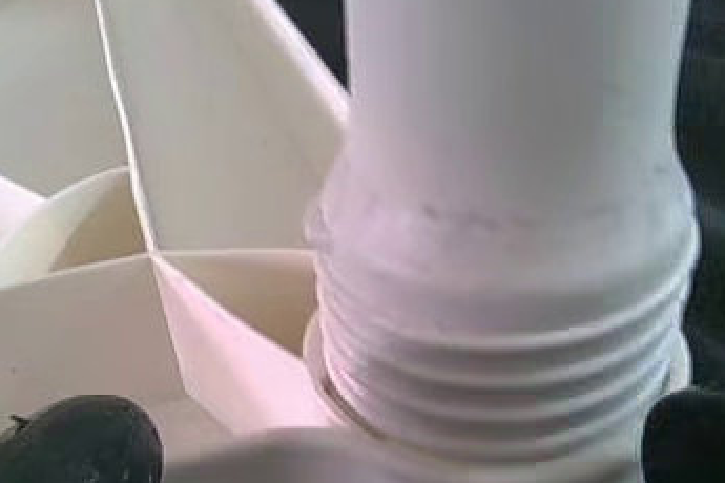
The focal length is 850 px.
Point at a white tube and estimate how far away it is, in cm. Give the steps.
Position in the image: (505, 234)
Opposite edges: (344, 160), (682, 173)
Apparent size = √((682 − 344)² + (173 − 160)²) = 338 px
Actual size ≈ 3.7 cm
Depth = focal length × actual size / apparent size = 850 × 3.7 / 338 = 9.3 cm
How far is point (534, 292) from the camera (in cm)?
8.9
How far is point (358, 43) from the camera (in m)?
0.087
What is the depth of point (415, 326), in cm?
9.3
